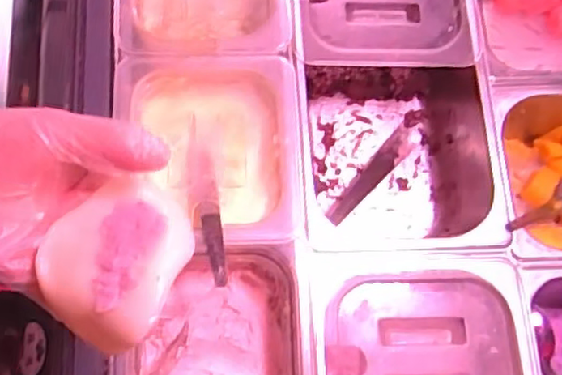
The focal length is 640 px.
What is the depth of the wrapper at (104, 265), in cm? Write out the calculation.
Opposite edges: (161, 186), (66, 327)
Real size ≈ 9.2 cm
Apparent size = √((161 − 66)² + (327 − 186)²) = 170 px
Depth = focal length × real size ÷ apparent size = 640 × 9.2 ÷ 170 = 34.6 cm
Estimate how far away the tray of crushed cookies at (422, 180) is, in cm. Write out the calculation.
Opposite edges: (309, 159), (490, 160)
Real size ≈ 17.3 cm
Apparent size = √((490 − 309)² + (160 − 159)²) = 181 px
Depth = focal length × real size ÷ apparent size = 640 × 17.3 ÷ 181 = 61.2 cm
